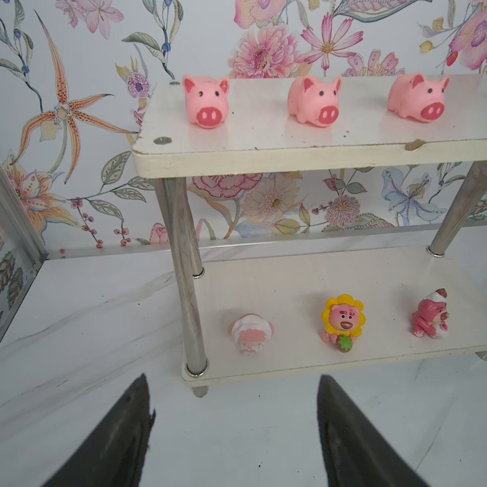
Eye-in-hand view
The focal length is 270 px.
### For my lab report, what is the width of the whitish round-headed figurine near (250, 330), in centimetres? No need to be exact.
Roughly 5 centimetres.

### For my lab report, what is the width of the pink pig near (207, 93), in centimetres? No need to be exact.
Roughly 3 centimetres.

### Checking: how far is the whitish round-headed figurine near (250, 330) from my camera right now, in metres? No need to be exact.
Depth: 0.34 metres.

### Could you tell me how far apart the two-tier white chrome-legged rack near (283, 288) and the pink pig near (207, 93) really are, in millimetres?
Straight line: 335 millimetres.

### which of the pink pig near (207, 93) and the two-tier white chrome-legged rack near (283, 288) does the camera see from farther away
The two-tier white chrome-legged rack.

